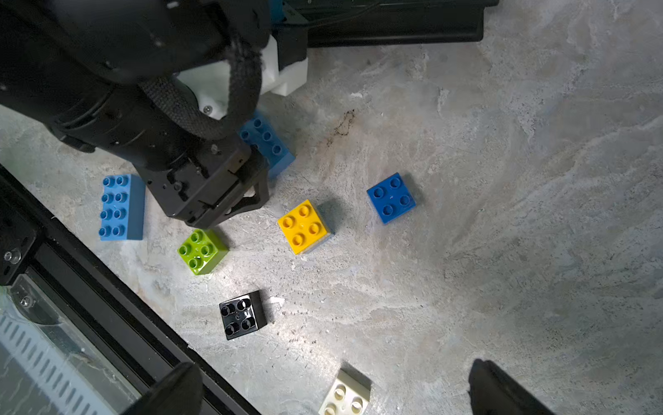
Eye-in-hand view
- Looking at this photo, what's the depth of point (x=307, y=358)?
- 25.4 cm
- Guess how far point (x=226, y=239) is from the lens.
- 27.8 cm
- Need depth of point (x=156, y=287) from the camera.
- 28.4 cm
